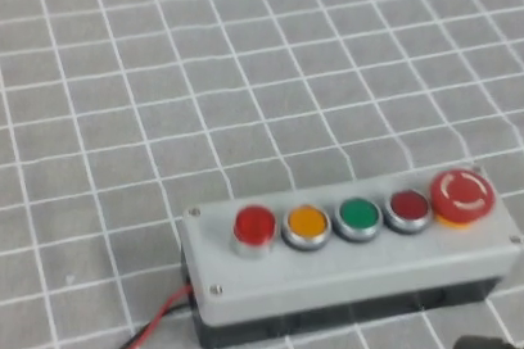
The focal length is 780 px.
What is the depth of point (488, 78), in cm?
65.8
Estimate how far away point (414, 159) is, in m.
0.601
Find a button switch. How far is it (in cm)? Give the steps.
Location: (407, 209)
Edges: (384, 211), (430, 211)
Apparent size = 430 - 384 = 46 px
Real size ≈ 2.8 cm
Distance from the camera = focal length · real size / apparent size = 780 · 2.8 / 46 = 47.5 cm
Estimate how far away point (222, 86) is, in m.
0.638
